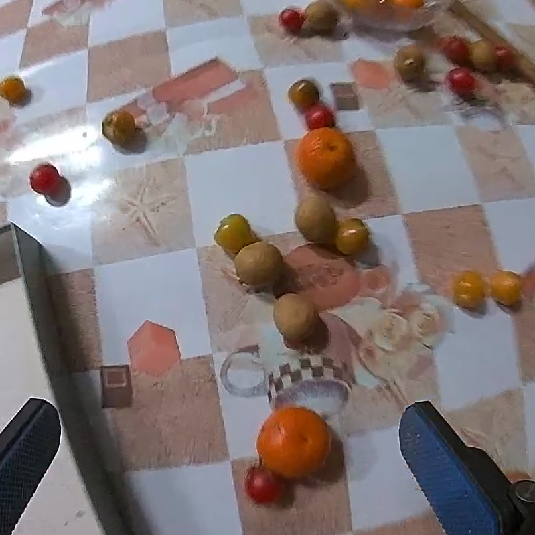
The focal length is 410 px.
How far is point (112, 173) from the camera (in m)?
0.258
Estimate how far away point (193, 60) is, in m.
0.272
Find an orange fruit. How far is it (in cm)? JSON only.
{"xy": [291, 438], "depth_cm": 19.1}
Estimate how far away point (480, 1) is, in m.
0.277
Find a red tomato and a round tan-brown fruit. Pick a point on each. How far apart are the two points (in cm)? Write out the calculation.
Red tomato: pixel (262, 482), depth ≈ 20.0 cm
Round tan-brown fruit: pixel (258, 264), depth ≈ 21.8 cm
Offset across the image ≈ 11.6 cm
Depth offset = 21.8 - 20.0 = 1.8 cm
Distance = √(offset across the image² + depth offset²) = √(11.6² + 1.8²) = 11.7 cm
